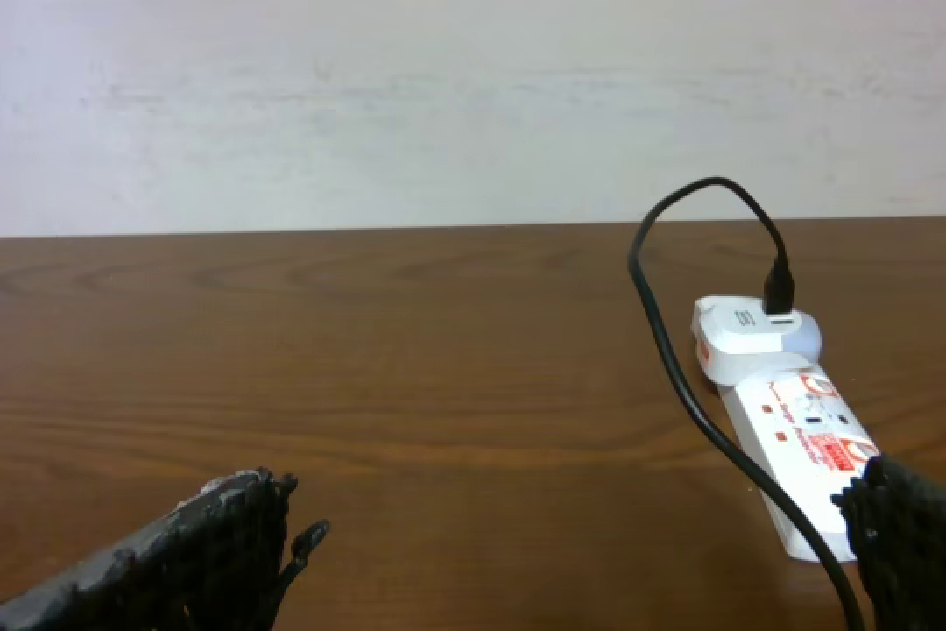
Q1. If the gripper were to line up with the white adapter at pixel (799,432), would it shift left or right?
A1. Right, that's it.

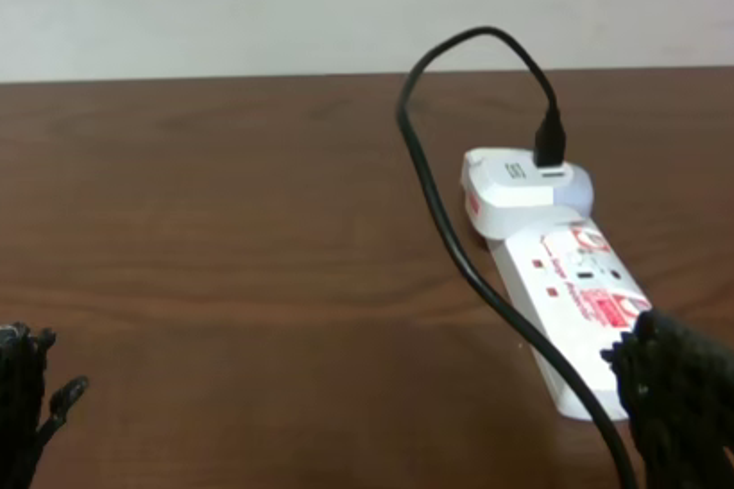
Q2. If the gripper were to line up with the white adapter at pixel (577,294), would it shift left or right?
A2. Right, that's it.

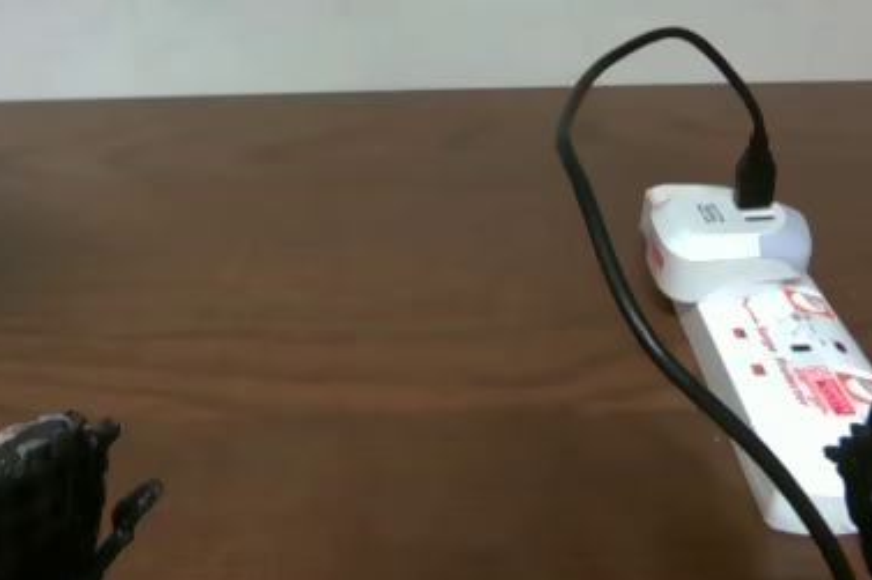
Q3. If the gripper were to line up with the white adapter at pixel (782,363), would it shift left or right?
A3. Right, that's it.

